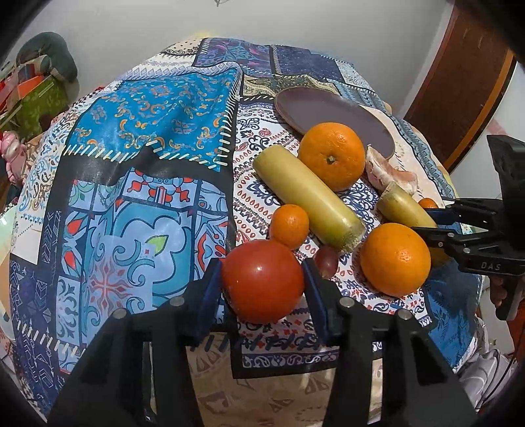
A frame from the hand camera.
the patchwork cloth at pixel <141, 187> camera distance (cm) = 13.9
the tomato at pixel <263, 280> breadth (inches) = 1.7
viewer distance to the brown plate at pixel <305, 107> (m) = 0.283
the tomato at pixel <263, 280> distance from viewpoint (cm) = 9.3
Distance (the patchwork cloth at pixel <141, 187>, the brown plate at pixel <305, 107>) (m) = 0.261
